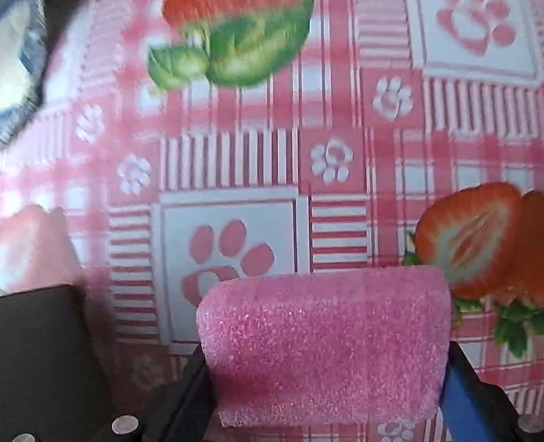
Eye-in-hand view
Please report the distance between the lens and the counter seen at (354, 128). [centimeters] 15.7 cm
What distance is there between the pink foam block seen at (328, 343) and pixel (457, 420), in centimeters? 4.1 cm
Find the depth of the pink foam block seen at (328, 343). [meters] 0.093 m
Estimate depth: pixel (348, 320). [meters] 0.092 m
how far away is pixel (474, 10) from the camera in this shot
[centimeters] 15.0 cm
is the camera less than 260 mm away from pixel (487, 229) yes
